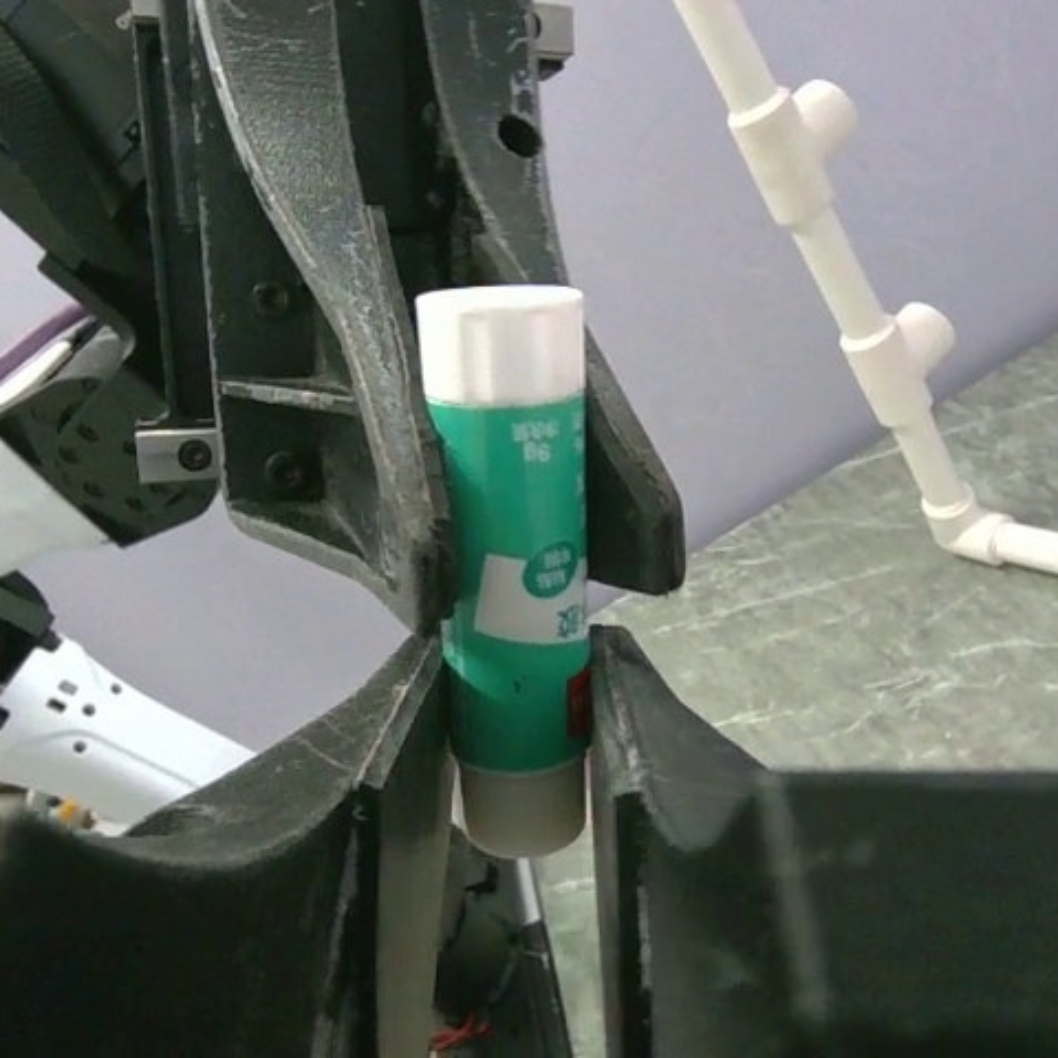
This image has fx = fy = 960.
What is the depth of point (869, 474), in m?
0.753
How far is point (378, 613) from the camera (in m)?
0.808
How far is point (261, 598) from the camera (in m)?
0.780
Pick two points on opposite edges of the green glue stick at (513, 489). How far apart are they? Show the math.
Actual span ≈ 7.3 cm
Edges: (498, 288), (541, 853)
Apparent span = √((541 − 498)² + (853 − 288)²) = 567 px
